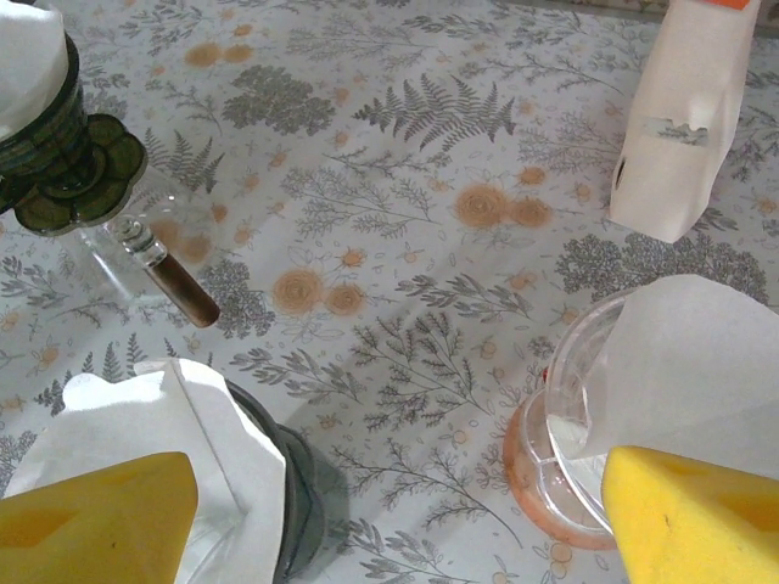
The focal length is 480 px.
Q: Which sits closer to the frame's left border: the filter or the dripper?
A: The filter
Q: Suppose the dripper is rotated so it points at the filter. Does it then point left or right in the camera's view?
A: Left
